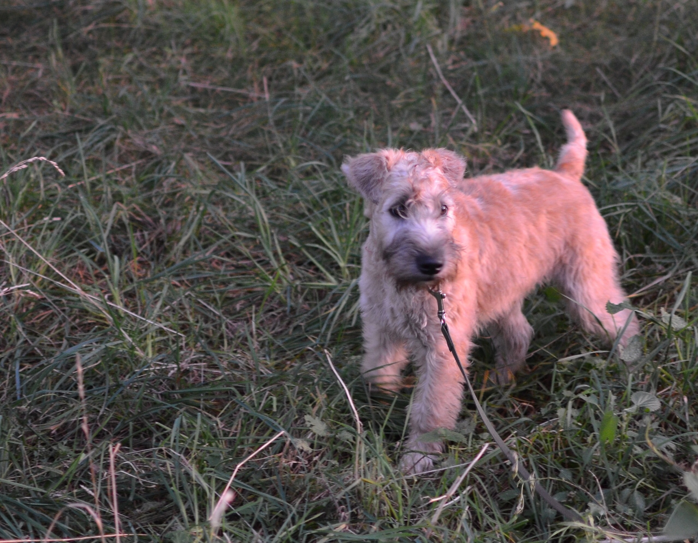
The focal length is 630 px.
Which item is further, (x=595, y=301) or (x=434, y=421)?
(x=595, y=301)

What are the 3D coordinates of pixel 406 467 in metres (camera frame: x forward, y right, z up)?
(3.15, 0.29, -0.98)

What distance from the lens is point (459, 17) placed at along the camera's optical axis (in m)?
6.60

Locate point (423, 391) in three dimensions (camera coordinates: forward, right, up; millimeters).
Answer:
(3312, 395, -631)

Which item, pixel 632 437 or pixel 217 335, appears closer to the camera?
pixel 632 437

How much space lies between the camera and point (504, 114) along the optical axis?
582 centimetres

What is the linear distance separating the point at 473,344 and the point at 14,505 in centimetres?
241

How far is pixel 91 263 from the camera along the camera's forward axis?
4.26 metres

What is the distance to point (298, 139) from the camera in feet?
17.2

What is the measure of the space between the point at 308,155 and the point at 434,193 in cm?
236

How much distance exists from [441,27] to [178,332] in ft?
15.0

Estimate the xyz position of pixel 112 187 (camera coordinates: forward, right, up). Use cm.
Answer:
(468, -176, 63)

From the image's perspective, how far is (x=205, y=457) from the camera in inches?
117

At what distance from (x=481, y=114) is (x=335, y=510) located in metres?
3.93

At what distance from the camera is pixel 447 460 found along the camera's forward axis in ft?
10.2

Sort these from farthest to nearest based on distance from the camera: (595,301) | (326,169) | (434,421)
1. (326,169)
2. (595,301)
3. (434,421)

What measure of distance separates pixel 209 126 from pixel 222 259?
69.6 inches

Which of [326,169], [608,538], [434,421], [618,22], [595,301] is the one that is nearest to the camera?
[608,538]

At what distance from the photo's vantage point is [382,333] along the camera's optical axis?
3.47m

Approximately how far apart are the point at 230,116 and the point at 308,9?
1600 mm

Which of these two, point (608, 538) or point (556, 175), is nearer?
point (608, 538)

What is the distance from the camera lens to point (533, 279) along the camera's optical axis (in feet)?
12.2

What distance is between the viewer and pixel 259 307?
4281 millimetres
